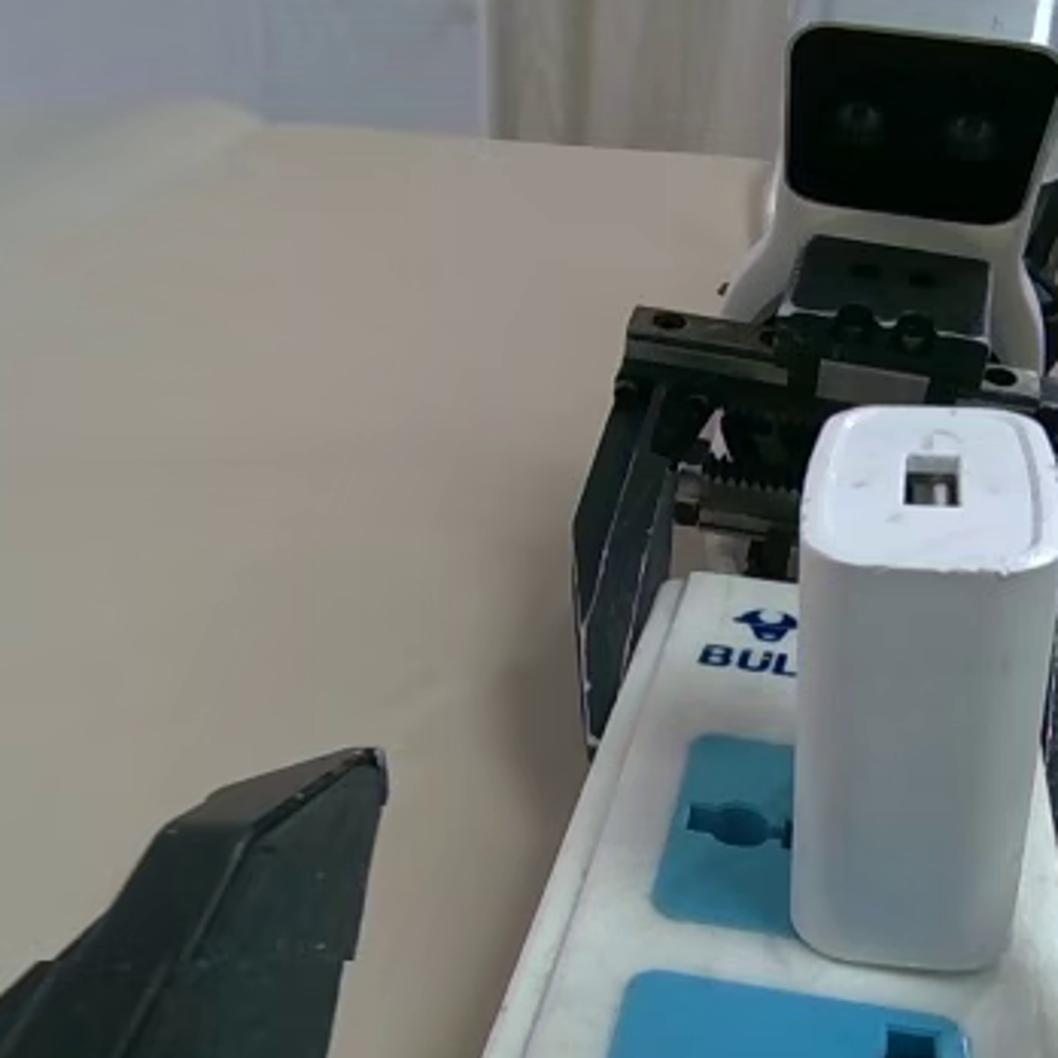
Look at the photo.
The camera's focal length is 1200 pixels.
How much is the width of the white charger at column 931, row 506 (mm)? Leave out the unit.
21
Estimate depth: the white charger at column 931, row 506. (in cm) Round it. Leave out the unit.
10
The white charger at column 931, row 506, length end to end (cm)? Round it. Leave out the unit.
5
